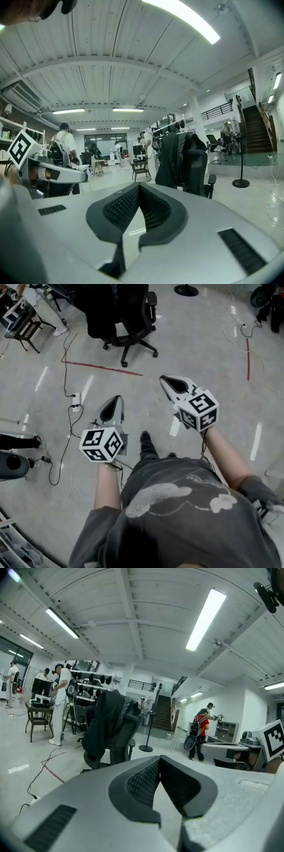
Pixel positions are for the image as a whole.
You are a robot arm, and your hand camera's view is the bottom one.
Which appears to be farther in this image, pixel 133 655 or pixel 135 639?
pixel 133 655

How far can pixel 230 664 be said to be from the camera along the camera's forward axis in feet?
5.227

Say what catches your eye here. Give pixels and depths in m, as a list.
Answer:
- chair (123, 741): 0.903 m

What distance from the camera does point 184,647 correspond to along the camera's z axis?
1868mm

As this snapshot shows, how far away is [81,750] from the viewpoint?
170.5 centimetres

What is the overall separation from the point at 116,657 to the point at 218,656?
3.311m

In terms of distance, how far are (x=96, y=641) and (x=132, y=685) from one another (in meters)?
5.413

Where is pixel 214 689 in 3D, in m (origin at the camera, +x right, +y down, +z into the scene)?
(3.247, -0.982, 3.148)

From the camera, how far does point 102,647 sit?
283.4 cm

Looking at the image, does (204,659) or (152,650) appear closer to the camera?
(204,659)

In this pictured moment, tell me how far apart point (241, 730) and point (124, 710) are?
118.91 inches

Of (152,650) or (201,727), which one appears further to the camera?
(152,650)

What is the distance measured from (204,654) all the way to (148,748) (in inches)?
121.75

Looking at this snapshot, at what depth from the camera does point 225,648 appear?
1.123 m

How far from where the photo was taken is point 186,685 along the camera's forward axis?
4139 millimetres

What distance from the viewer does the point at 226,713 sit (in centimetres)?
223.9

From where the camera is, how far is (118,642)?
2.442m

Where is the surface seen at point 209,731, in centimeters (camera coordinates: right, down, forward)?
(268.6, 90.3, 293.8)
